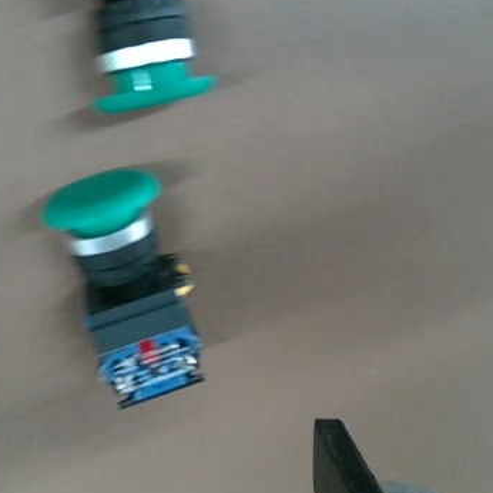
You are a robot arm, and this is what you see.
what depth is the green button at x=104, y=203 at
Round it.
From the viewpoint of this photo, the green button at x=104, y=203 is 7 inches away.
